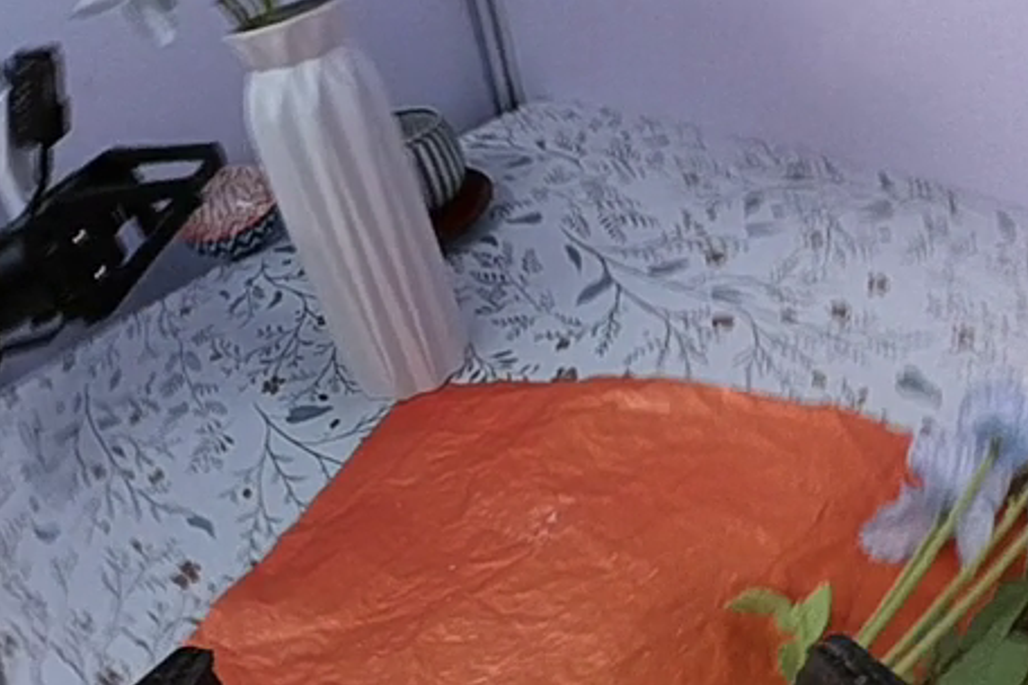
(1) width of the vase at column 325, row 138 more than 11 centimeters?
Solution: No
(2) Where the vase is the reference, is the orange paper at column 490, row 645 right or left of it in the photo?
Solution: Right
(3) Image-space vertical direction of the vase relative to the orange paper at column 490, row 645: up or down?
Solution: Up
